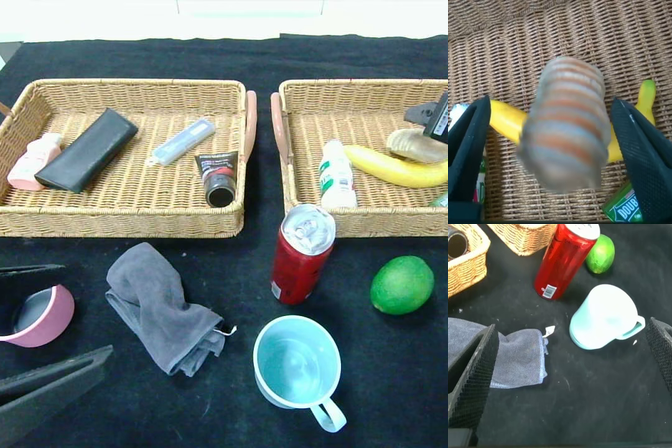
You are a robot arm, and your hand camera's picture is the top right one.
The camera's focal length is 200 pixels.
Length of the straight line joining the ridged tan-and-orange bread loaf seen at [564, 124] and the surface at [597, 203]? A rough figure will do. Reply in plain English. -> The Euclidean distance from the ridged tan-and-orange bread loaf seen at [564, 124] to the surface at [597, 203] measures 11 cm.
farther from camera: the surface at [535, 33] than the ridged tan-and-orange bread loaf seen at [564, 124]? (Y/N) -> Y
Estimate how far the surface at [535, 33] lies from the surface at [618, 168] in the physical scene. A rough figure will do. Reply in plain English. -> From the surface at [618, 168] to the surface at [535, 33] it is 19 cm.
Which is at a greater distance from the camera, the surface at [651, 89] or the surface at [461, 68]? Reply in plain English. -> Between the surface at [651, 89] and the surface at [461, 68], the one lying at greater depth is the surface at [461, 68].
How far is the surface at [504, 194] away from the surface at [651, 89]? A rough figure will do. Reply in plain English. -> The surface at [651, 89] lies at a distance from the surface at [504, 194] of about 19 cm.
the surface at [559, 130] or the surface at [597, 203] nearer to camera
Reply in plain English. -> Looking at the surface at [559, 130] and the surface at [597, 203], what sits nearer the lens is the surface at [559, 130].
